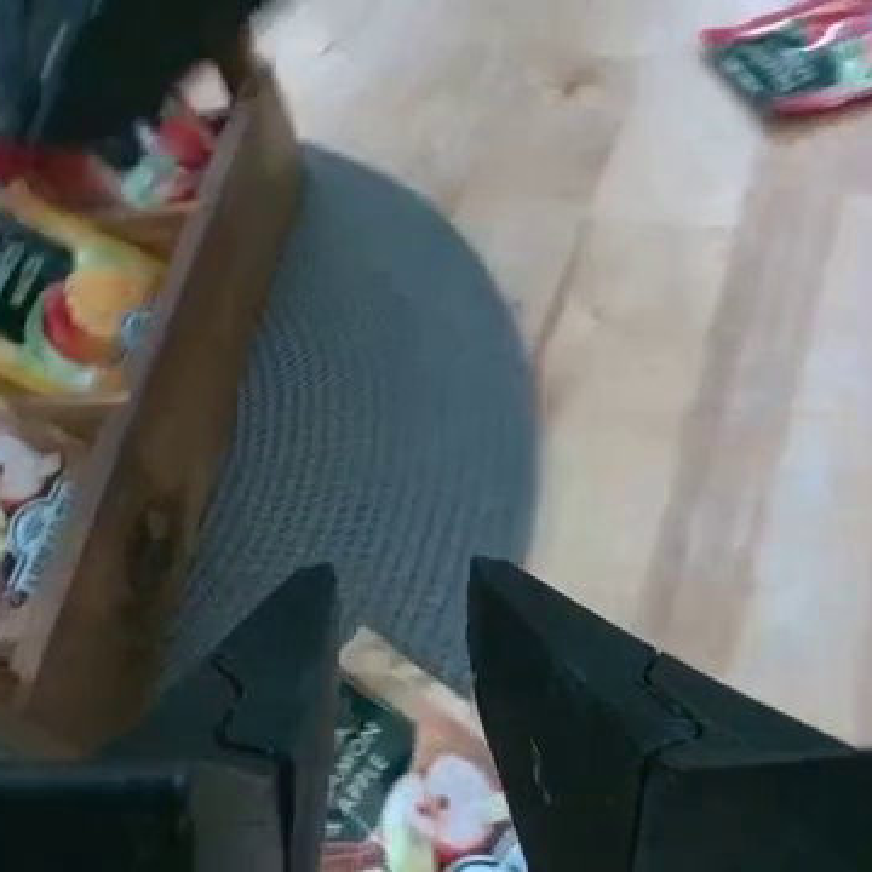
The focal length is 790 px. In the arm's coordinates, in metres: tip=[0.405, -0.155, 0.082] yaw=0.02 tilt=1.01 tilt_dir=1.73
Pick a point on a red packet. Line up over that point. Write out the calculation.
Red packet: at (829, 52)
Going straight down, the gripper lands at: (451, 760)
Offset right in the image ≈ 0.159 m
Offset up in the image ≈ 0.228 m
Image right, in the arm's axes = (cos(yaw), sin(yaw)) = (cos(0.02), sin(0.02)) = (1.000, 0.020)
Image up, in the arm's axes = (-sin(yaw), cos(yaw)) = (-0.020, 1.000)
Move = offset right × image right + offset up × image up = 0.159 × (1.000, 0.020) + 0.228 × (-0.020, 1.000) = (0.154, 0.231) m
Goal = tip + move = (0.405, -0.155) + (0.154, 0.231) = (0.559, 0.076) m
Distance to move = √(0.154² + 0.231²) = 0.278 m
Lined up before the move (within 0.02 m)? 0.278 ≥ 0.02, so no
